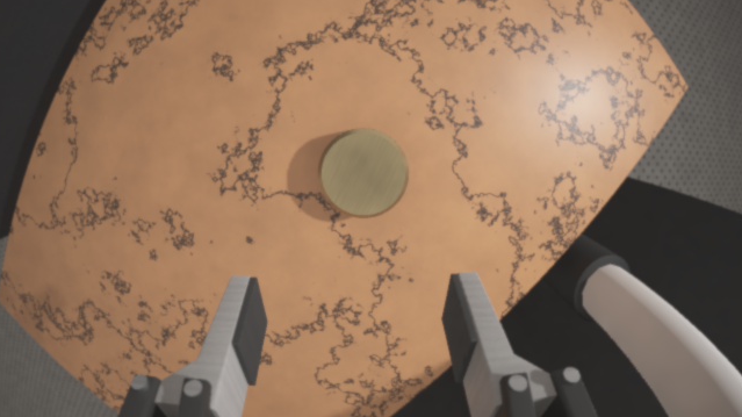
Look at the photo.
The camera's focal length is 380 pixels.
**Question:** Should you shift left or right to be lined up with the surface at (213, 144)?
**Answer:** left

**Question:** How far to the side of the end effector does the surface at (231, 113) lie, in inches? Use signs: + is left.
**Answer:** +4.8

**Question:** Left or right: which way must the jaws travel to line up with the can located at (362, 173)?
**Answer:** right

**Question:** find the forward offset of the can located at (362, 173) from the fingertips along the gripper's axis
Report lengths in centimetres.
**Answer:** 22.5

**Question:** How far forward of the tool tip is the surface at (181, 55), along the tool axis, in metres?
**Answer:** 0.307

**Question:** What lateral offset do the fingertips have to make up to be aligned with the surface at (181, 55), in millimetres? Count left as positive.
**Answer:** +180

